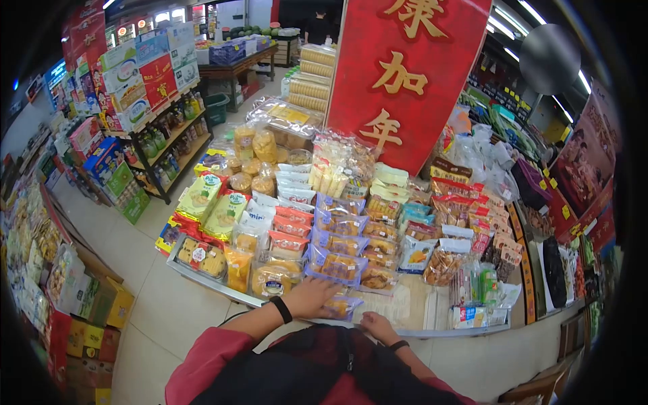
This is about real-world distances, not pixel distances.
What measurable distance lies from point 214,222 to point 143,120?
1133 millimetres

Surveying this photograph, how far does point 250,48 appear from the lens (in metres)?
2.090

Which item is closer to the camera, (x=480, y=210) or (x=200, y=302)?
(x=480, y=210)

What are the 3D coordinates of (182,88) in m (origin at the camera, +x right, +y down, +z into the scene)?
(-1.084, -0.922, 1.300)

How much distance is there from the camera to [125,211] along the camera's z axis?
1.249m

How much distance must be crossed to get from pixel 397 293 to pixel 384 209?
1.143 feet

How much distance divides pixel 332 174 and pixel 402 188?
313mm

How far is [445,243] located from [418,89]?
58.3cm

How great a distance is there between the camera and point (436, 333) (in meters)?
0.560

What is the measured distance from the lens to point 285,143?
3.118 ft

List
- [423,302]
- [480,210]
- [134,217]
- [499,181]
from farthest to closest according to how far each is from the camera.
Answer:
[134,217], [499,181], [480,210], [423,302]

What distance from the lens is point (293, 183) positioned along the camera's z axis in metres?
0.789

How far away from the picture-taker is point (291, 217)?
28.35 inches

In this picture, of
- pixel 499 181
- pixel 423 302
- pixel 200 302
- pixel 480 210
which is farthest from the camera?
pixel 200 302

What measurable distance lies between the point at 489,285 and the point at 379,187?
2.227 ft

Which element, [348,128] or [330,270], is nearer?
[330,270]

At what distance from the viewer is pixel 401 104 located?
2.230 feet

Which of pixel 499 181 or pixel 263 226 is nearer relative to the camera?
pixel 263 226

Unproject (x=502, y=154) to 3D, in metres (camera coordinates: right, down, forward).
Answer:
(1.751, -0.408, 1.261)

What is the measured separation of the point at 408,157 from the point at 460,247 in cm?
44.6

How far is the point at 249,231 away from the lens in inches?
26.23

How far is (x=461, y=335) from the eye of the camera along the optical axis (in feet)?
1.703

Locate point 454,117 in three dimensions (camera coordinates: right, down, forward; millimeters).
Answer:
(844, -484, 946)
